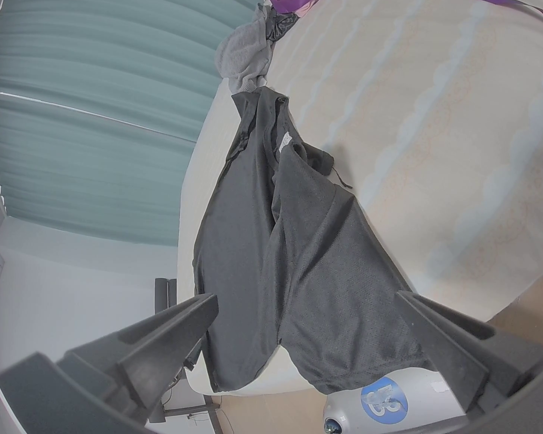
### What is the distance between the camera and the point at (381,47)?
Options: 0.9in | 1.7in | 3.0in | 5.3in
5.3in

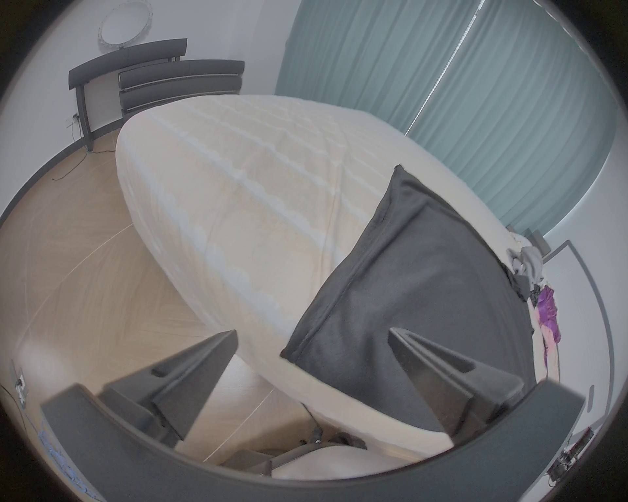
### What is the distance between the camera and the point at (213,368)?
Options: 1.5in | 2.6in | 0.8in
2.6in

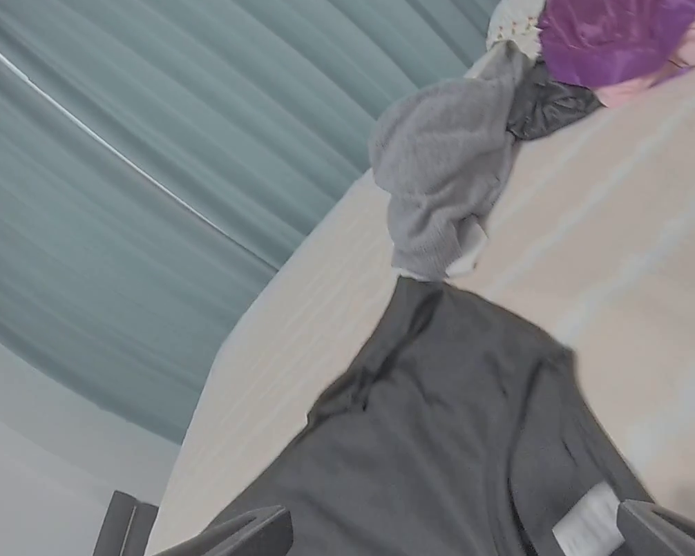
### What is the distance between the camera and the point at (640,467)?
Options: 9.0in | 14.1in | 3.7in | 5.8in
3.7in

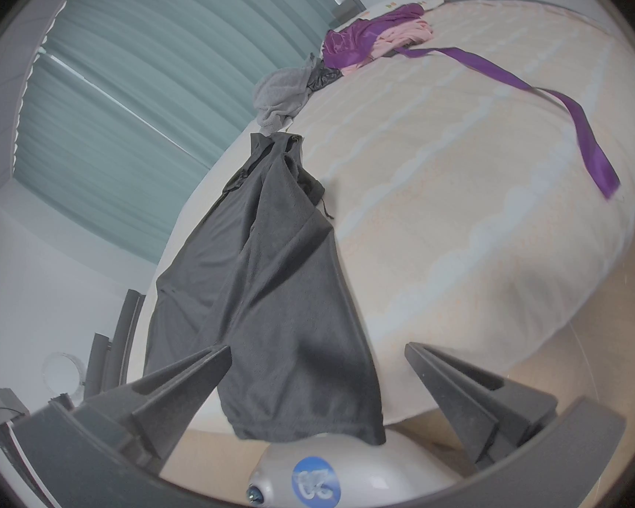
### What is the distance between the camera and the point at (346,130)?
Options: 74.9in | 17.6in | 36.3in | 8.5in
8.5in

